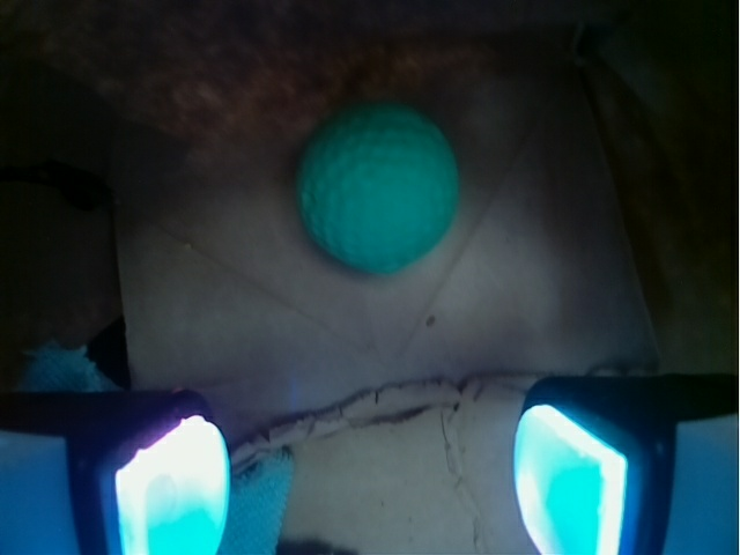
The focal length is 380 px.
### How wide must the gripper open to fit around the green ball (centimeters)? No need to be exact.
4 cm.

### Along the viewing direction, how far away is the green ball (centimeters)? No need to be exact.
9 cm.

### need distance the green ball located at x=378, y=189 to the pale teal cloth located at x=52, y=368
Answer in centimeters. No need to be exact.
9 cm.

